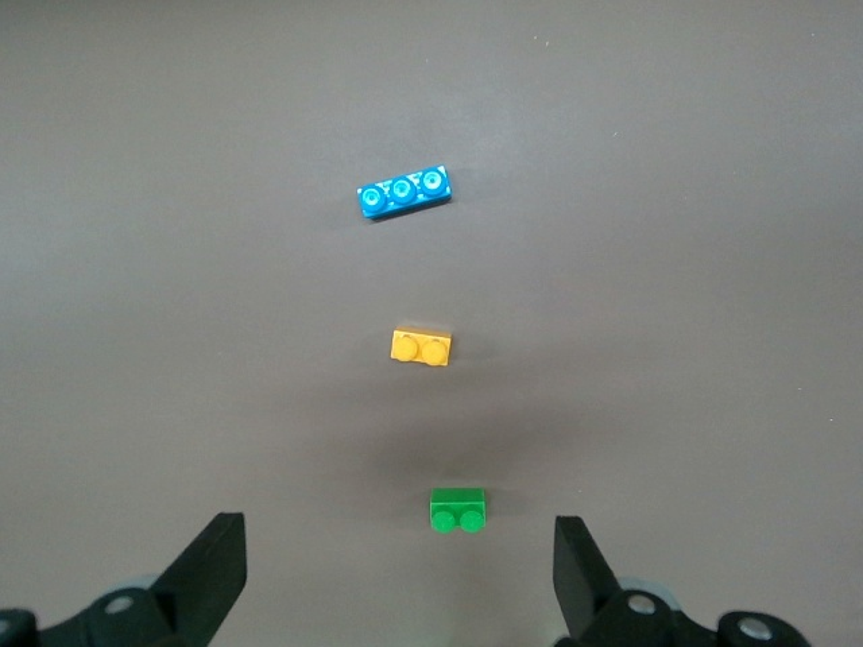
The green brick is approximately 4.4 cm in width.
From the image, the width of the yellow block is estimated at 3.7 cm.
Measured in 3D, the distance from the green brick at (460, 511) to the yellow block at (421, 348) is 19.5 cm.
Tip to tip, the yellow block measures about 6.4 cm.
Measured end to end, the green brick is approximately 6.5 cm.
